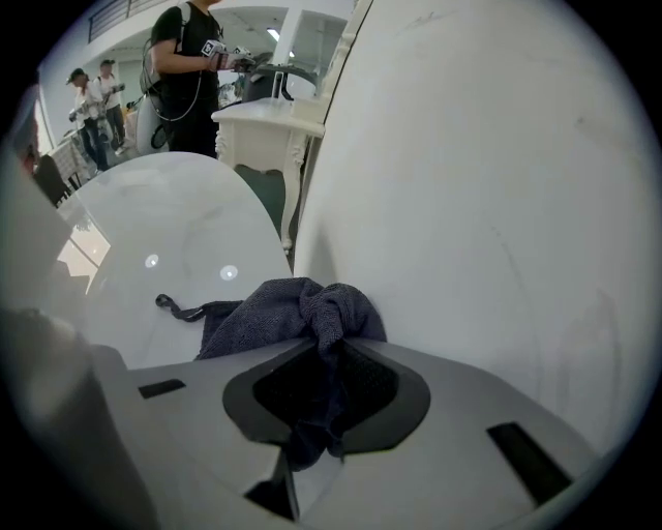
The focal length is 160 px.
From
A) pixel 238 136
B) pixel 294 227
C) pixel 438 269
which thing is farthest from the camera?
pixel 294 227

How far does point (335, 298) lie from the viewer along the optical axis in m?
0.111

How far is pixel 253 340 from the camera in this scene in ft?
0.319

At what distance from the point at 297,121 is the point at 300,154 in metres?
0.138

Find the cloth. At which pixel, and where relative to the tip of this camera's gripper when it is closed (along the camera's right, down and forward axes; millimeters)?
(309, 317), offset (-8, -13, 4)

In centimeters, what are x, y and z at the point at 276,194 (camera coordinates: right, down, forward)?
(-43.3, -55.3, 117.0)

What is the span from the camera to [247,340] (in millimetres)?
97

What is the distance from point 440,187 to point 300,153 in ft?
2.245

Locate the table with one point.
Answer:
(175, 237)

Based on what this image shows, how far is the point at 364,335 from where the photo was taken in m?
0.107

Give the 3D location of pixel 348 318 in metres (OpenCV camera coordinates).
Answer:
(0.013, 0.039, 0.106)

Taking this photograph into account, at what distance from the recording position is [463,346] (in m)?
0.044

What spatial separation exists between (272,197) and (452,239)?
4.423 feet

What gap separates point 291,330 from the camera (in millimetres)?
107

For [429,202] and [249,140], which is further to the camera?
[249,140]

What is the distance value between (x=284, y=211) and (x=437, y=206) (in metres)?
0.859

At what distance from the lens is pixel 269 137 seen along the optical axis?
509 mm

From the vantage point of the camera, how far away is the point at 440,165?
0.200ft

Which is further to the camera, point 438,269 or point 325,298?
point 325,298
